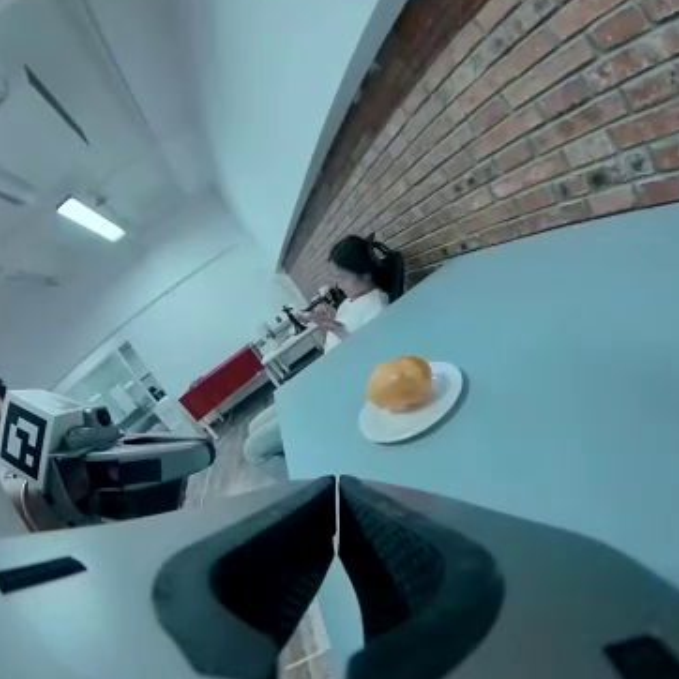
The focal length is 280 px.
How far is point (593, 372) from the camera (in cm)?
22.8
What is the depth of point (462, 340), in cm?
45.6
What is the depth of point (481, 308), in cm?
51.1
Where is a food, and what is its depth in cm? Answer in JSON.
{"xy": [402, 385], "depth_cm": 33.5}
